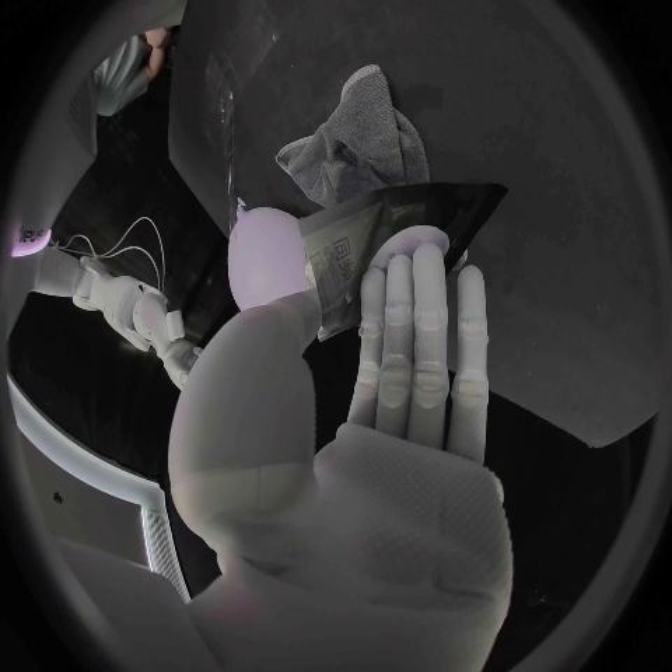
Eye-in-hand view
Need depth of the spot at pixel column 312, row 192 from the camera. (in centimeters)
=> 20.4 cm, roughly.
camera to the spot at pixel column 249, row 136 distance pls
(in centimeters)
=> It's 20.4 cm away.
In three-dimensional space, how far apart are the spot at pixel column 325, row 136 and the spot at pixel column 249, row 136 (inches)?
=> My estimate is 6.5 in.
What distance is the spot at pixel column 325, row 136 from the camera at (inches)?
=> Estimated at 5.5 in.
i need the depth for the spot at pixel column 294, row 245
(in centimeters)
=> Approximately 24.5 cm.
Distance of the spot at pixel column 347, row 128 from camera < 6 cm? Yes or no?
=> no
